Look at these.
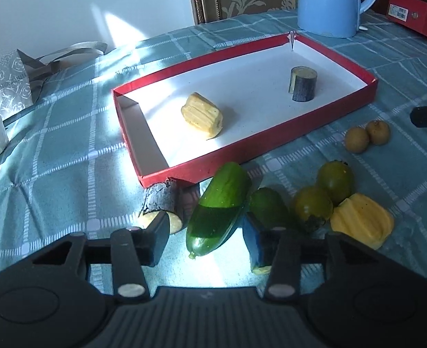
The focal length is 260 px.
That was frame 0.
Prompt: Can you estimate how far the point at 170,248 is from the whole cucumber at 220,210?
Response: 5.4 centimeters

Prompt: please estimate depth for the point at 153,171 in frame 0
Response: 25.0 centimeters

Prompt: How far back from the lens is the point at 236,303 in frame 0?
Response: 5.8 centimeters

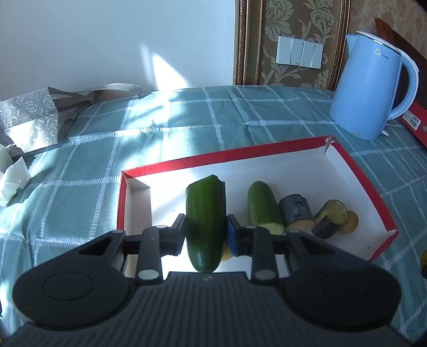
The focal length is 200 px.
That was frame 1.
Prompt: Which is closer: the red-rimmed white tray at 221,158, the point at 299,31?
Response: the red-rimmed white tray at 221,158

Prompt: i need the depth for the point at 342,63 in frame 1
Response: 50.1 centimeters

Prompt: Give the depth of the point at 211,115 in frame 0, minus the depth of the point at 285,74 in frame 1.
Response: -29.4 centimeters

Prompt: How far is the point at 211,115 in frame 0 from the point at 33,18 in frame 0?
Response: 67.0 centimeters

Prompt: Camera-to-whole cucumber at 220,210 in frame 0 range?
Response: 18.7 centimeters

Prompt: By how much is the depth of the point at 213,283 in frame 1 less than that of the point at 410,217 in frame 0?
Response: 12.6 centimeters

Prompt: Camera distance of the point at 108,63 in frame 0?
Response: 46.9 centimeters

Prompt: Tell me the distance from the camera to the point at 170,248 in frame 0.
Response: 20.0 centimeters

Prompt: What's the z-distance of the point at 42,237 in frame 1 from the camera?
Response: 18.6 centimeters

